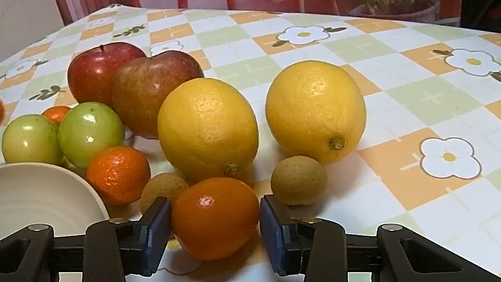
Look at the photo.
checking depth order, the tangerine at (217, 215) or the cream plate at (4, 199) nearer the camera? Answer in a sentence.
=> Pretty sure it's the tangerine.
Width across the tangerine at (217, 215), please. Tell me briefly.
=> About 3.4 cm across.
